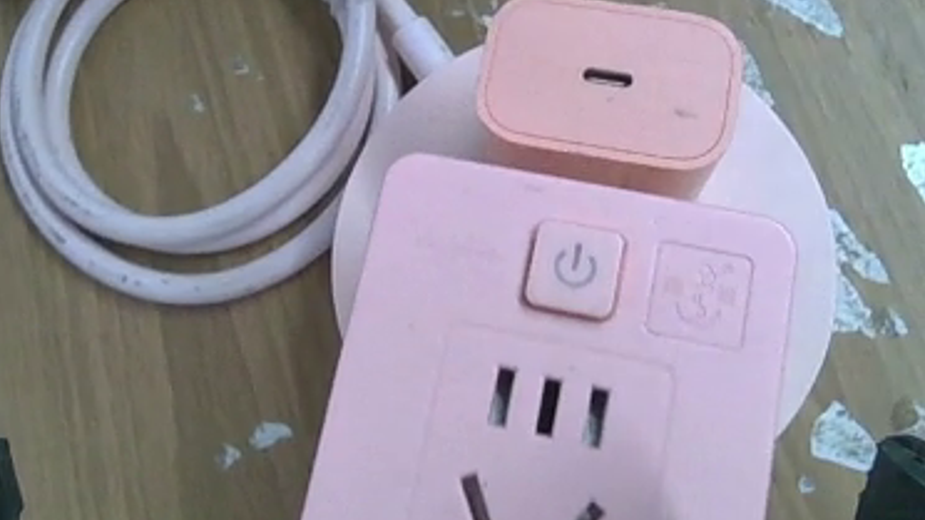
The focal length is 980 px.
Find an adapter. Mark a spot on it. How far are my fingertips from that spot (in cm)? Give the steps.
Where the fingertips would meet: pixel (431, 504), depth ≈ 9.5 cm
Adapter: pixel (545, 444), depth ≈ 12.9 cm
Forward = object depth - fingertip depth = 12.9 - 9.5 = 3.4 cm
Right of the fingertips ≈ 1.5 cm
Down from the fingertips ≈ 0.4 cm
Distance = √(forward² + right² + down²) = √(3.4² + 1.5² + 0.4²) = 3.7 cm
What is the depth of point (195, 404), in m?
0.23
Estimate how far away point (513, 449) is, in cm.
12.9
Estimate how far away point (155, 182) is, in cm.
24.4
